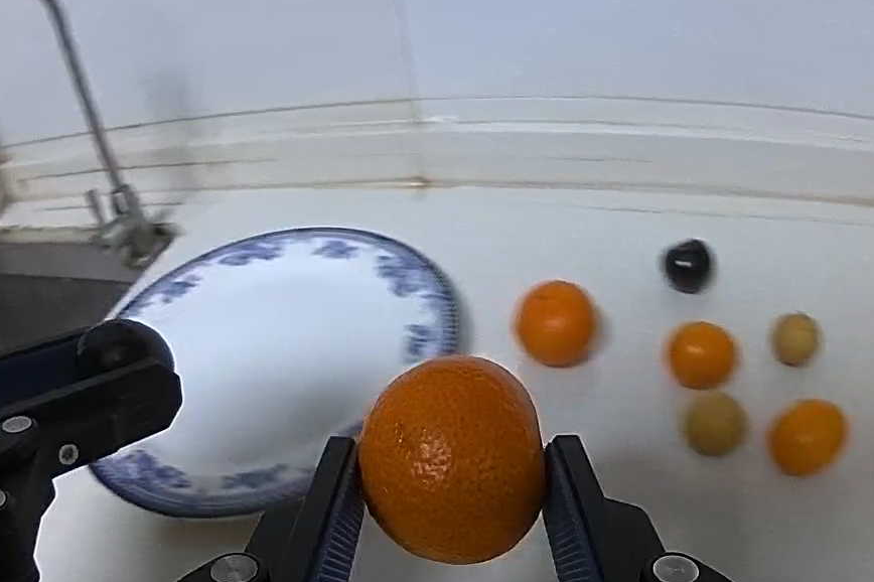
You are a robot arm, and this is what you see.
line length the large orange at (451,454) to the blue-rimmed white plate at (283,331) - 25.2 cm
width of the large orange at (451,454) in scene - 3.2 cm
